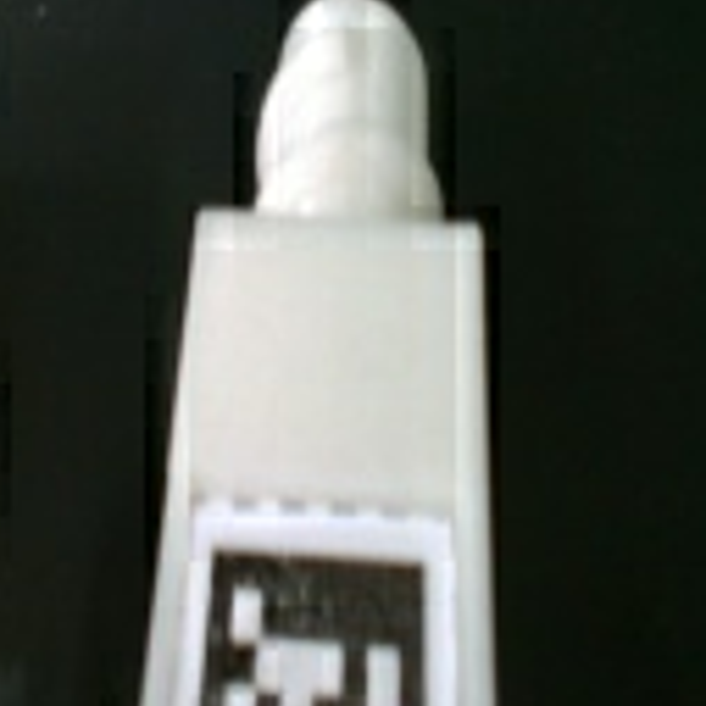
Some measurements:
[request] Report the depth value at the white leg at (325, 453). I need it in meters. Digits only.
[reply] 0.083
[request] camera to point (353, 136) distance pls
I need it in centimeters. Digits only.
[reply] 10.0
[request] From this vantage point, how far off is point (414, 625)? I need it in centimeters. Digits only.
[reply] 7.8
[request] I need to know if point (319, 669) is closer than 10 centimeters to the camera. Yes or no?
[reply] yes
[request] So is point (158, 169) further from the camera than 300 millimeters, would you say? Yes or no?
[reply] no
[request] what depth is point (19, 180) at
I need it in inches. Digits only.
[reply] 5.3
